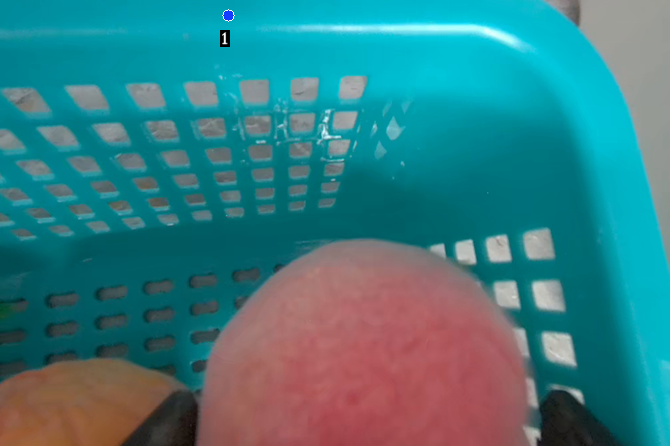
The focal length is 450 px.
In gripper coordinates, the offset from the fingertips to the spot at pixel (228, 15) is 25 millimeters left, 75 millimeters up and 19 millimeters forward.
